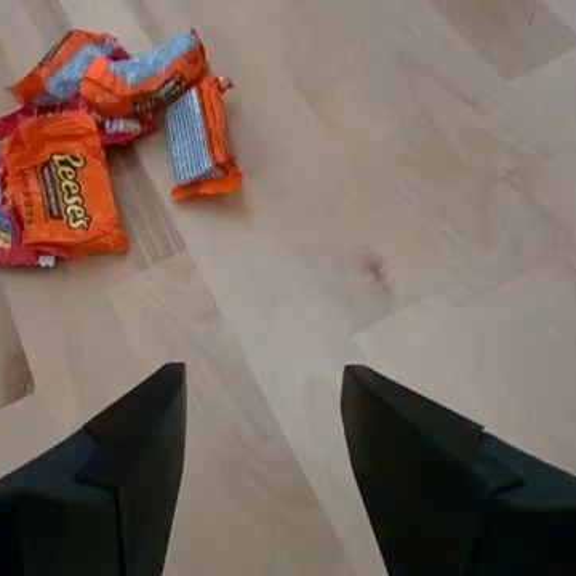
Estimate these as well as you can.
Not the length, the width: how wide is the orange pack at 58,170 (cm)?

Somewhere near 4.8 cm.

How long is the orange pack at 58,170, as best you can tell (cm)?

That's around 7.2 cm.

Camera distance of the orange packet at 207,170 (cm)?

The depth is 25.2 cm.

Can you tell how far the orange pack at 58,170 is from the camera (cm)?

The depth is 26.0 cm.

